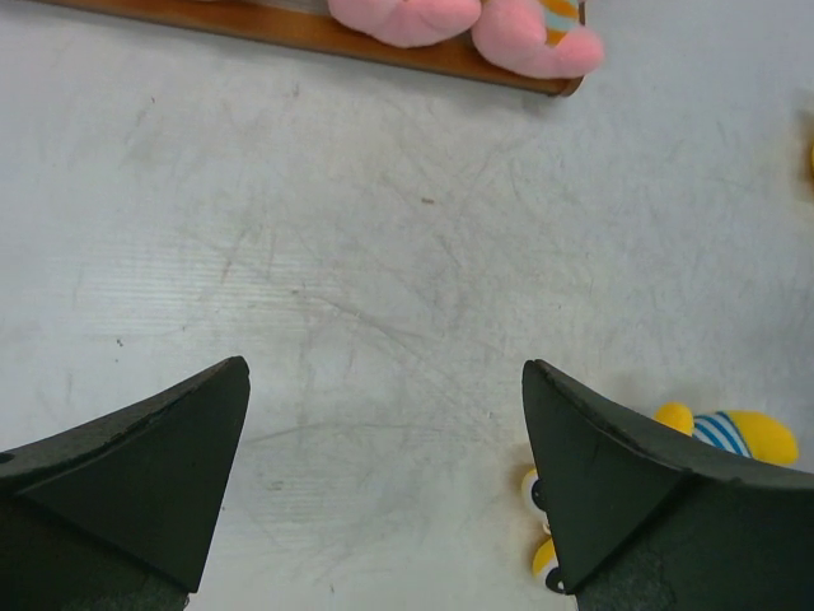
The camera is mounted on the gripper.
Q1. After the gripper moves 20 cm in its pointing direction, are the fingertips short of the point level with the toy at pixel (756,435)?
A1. no

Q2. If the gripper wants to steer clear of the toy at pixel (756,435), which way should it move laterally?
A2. left

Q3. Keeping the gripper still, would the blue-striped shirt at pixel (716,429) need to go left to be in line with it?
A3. yes

